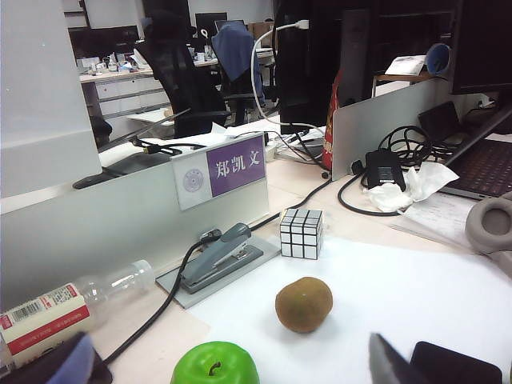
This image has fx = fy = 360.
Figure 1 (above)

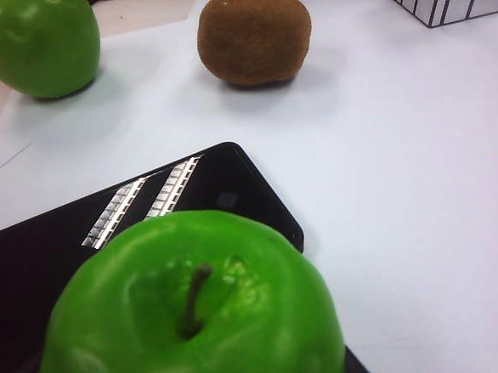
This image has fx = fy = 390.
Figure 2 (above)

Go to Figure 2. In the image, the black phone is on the left.
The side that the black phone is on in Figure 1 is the right.
